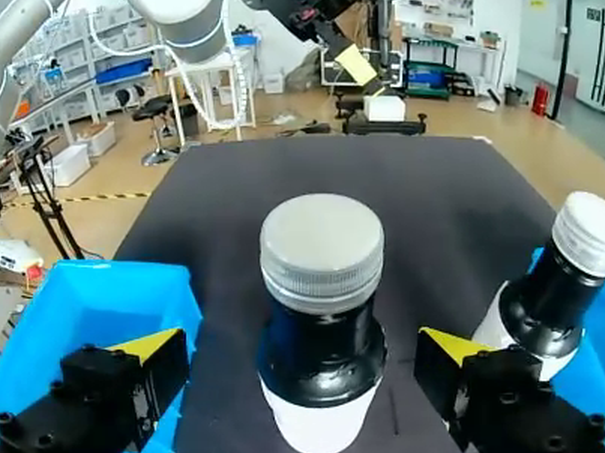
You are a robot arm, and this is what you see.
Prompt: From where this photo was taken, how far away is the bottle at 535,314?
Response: Roughly 5.0 inches.

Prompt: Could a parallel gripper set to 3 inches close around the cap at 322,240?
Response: Yep

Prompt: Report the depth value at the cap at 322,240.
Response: Depth: 3.6 inches.

